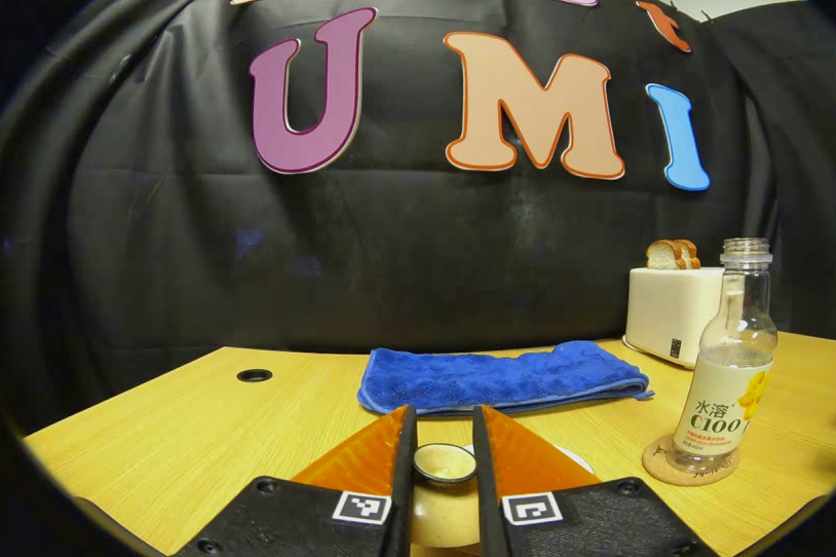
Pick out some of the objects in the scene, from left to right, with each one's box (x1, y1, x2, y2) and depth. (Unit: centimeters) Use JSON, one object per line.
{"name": "colourful letter sign", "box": [250, 7, 377, 174], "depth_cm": 45.9}
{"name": "blue towel", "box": [357, 341, 653, 415], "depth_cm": 34.2}
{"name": "colourful letter sign", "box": [444, 32, 624, 180], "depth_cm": 45.6}
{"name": "white toaster", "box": [623, 267, 724, 369], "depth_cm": 41.4}
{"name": "round wooden coaster", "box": [642, 435, 740, 486], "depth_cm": 18.1}
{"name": "bread slice", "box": [646, 239, 688, 269], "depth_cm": 46.0}
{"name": "colourful letter sign", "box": [646, 83, 711, 191], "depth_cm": 53.7}

